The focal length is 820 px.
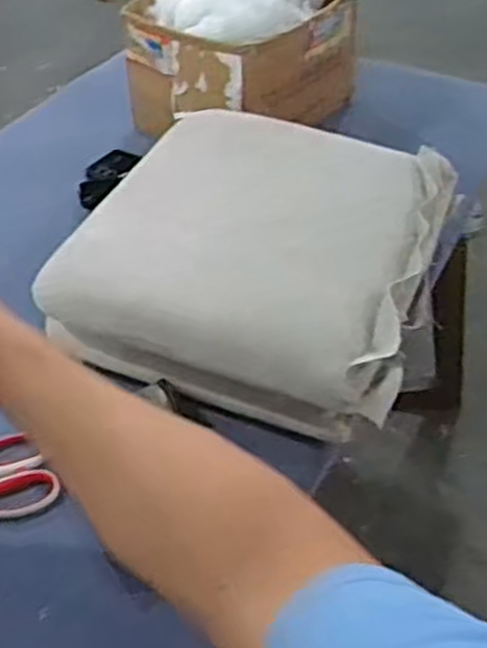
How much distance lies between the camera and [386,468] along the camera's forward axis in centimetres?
173.1

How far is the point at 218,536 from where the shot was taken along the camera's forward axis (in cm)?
43.5

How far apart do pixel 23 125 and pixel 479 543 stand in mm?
1203

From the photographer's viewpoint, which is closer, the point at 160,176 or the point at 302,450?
the point at 302,450

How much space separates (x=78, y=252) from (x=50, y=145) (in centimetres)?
68.0

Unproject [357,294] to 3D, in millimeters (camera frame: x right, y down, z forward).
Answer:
(113, -29, 825)

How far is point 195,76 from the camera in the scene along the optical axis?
3.864ft

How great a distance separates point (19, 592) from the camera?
0.72 m

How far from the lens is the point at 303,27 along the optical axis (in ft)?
3.81

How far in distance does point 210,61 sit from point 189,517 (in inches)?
33.52

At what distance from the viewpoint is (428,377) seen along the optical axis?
1758 mm

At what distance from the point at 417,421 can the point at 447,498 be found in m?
0.17

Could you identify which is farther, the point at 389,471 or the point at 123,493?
the point at 389,471

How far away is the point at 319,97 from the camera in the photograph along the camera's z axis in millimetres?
1422

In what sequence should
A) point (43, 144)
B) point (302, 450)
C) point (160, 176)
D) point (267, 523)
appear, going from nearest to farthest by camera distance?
point (267, 523) < point (302, 450) < point (160, 176) < point (43, 144)

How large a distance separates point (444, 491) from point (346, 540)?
52.43 inches

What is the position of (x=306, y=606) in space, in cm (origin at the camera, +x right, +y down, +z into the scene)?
(2.8, 12.9, 37.3)

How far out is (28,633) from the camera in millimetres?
702

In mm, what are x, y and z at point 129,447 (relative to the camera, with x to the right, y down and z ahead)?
(-65, 70, 463)

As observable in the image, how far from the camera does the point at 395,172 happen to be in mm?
999

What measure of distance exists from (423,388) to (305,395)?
1027mm

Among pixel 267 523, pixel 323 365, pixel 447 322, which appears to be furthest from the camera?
pixel 447 322

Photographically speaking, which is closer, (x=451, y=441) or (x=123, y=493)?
(x=123, y=493)
